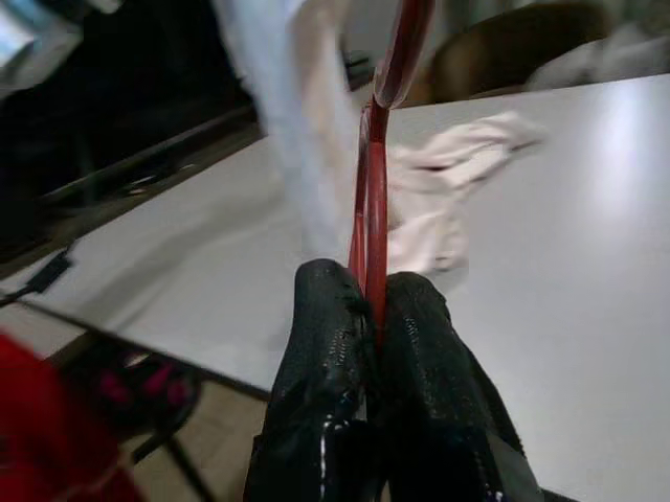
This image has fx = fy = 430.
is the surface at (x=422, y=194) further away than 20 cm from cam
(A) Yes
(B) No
A
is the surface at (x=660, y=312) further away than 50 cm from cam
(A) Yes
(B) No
B
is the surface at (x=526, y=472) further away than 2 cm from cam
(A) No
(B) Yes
B
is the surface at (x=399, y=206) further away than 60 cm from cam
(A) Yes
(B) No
B
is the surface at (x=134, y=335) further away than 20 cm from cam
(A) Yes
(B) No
A
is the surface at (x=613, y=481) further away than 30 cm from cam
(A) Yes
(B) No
B
